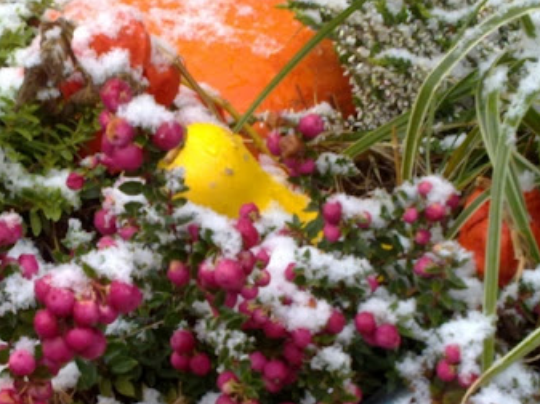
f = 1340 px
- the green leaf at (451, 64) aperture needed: 0.011 metres
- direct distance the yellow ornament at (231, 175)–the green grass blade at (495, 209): 0.213 metres
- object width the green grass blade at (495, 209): 0.009 metres
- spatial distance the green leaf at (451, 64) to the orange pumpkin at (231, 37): 0.258 metres
